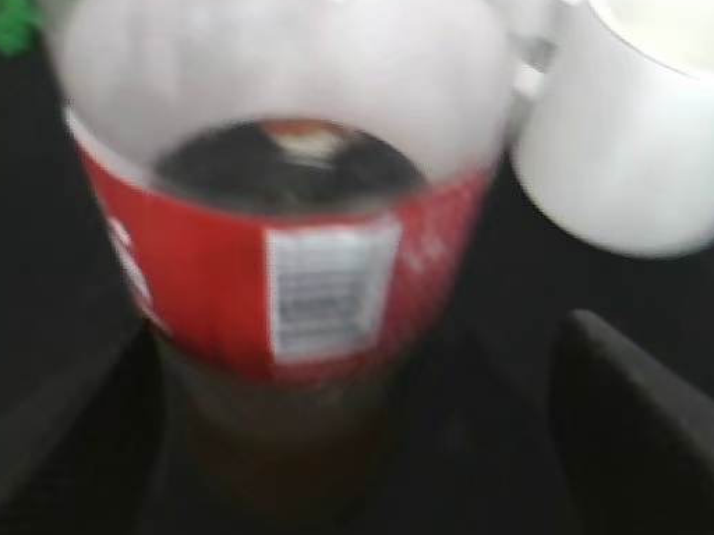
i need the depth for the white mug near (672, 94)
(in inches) 6.5 inches
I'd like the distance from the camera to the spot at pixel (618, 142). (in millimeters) 185 millimeters
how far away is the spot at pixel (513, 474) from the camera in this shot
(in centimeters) 16.6 centimeters
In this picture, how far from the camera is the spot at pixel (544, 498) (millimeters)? 164 millimeters
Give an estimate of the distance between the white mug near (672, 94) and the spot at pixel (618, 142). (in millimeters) 22 millimeters
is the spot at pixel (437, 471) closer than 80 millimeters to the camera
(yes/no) No
